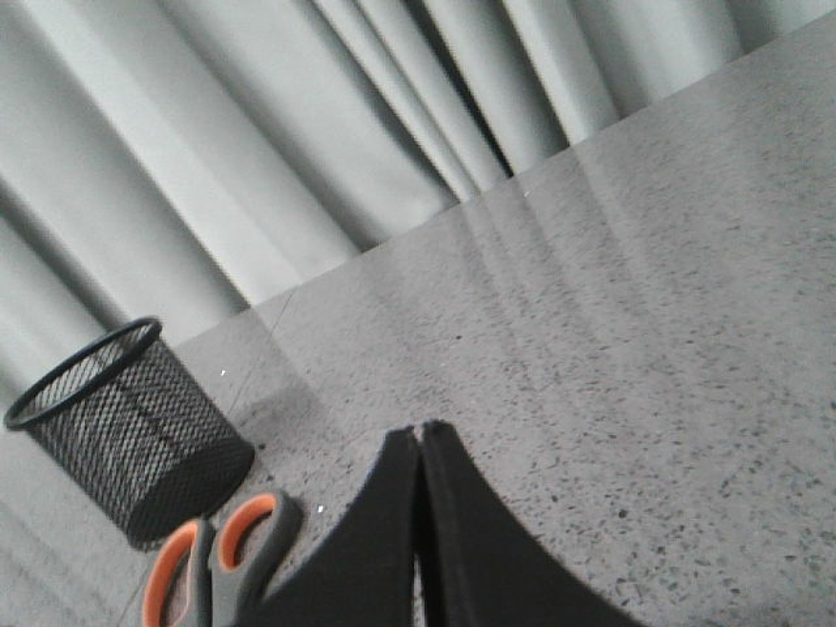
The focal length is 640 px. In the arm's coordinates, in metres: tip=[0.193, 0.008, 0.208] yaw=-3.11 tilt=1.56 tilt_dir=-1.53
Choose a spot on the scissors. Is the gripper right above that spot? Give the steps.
Scissors: pixel (225, 581)
Where the gripper would land: below the picture
Gap right in the picture ≈ -0.141 m
Gap up in the picture ≈ 0.110 m
Picture right, in the arm's axes = (cos(yaw), sin(yaw)) = (cos(-3.11), sin(-3.11)) = (-1.000, -0.032)
Picture up, in the arm's axes = (-sin(yaw), cos(yaw)) = (0.032, -1.000)
Move = gap right × picture right + gap up × picture up = -0.141 × (-1.000, -0.032) + 0.110 × (0.032, -1.000) = (0.145, -0.105) m
Goal = tip + move = (0.193, 0.008) + (0.145, -0.105) = (0.338, -0.097) m
Length of the move = √(0.145² + (-0.105)²) = 0.179 m
Lined up (within 0.02 m)? 0.179 ≥ 0.02, so no
